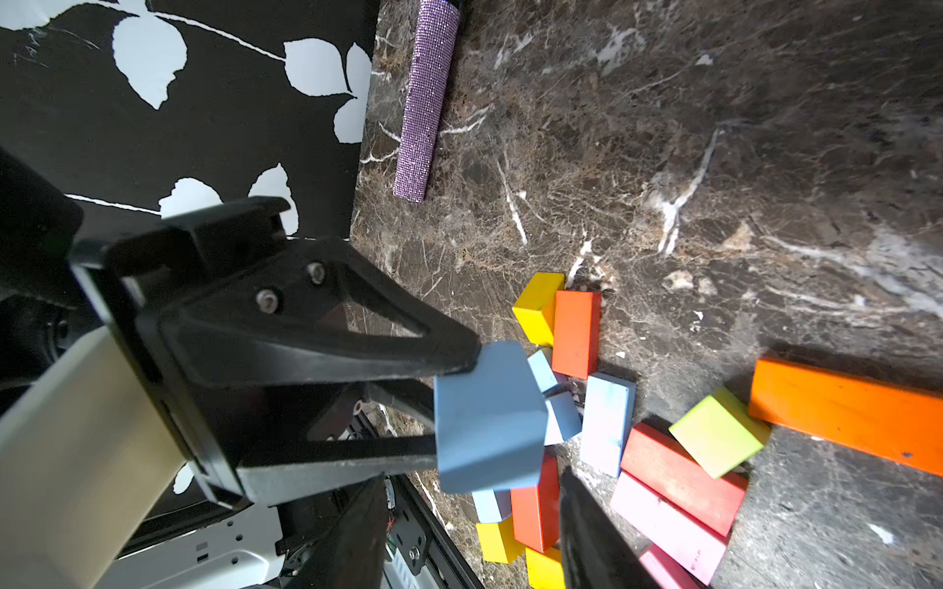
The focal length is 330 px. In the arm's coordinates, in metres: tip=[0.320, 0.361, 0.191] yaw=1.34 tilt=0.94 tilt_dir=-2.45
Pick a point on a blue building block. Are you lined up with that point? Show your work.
Blue building block: pixel (489, 401)
Spot straight below the gripper: (489, 481)
Offset right in the image: about 0.008 m
Offset up in the image: about 0.026 m
Image right, in the arm's axes = (cos(yaw), sin(yaw)) = (cos(1.34), sin(1.34)) = (0.229, 0.973)
Image up, in the arm's axes = (-sin(yaw), cos(yaw)) = (-0.973, 0.229)
Move = offset right * image right + offset up * image up = 0.008 * (0.229, 0.973) + 0.026 * (-0.973, 0.229) = (-0.023, 0.014) m
New position = tip + move = (0.320, 0.361) + (-0.023, 0.014) = (0.297, 0.375) m
Length of the move = sqrt((-0.023)^2 + 0.014^2) = 0.027 m
Lined up (within 0.02 m)? 0.027 >= 0.02, so no
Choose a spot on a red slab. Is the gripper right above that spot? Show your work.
Red slab: pixel (656, 461)
Spot straight below the gripper: (489, 481)
Offset right in the image: about -0.004 m
Offset up in the image: about -0.035 m, ignoring height (the point only appears above the landing spot because of the viewpoint)
Image right, in the arm's axes = (cos(yaw), sin(yaw)) = (cos(1.34), sin(1.34)) = (0.229, 0.973)
Image up, in the arm's axes = (-sin(yaw), cos(yaw)) = (-0.973, 0.229)
Move = offset right * image right + offset up * image up = -0.004 * (0.229, 0.973) + (-0.035) * (-0.973, 0.229) = (0.033, -0.012) m
New position = tip + move = (0.320, 0.361) + (0.033, -0.012) = (0.353, 0.349) m
Length of the move = sqrt(0.033^2 + (-0.012)^2) = 0.035 m
Lined up (within 0.02 m)? 0.035 >= 0.02, so no
